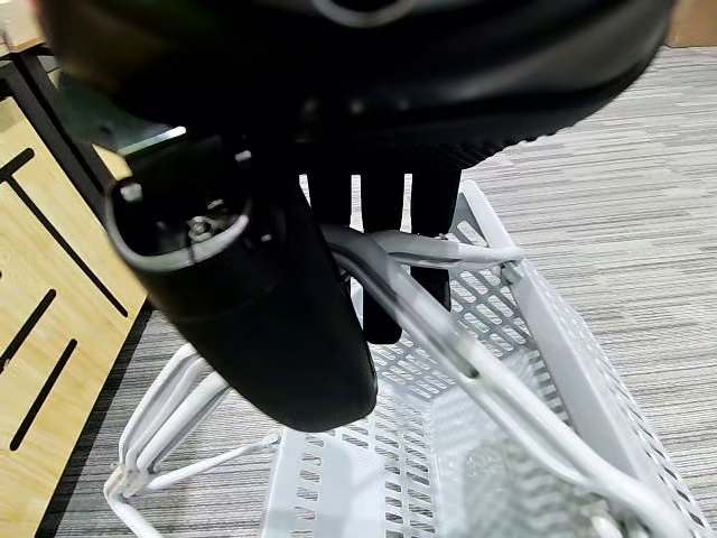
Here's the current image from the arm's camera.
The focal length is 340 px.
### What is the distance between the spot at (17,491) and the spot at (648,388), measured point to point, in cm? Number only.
109.4

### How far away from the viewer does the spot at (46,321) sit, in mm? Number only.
593

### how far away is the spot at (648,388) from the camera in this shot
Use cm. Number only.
65.6

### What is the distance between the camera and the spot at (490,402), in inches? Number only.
4.5

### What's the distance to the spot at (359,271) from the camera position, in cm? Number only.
9.8

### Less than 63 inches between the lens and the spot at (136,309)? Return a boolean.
true

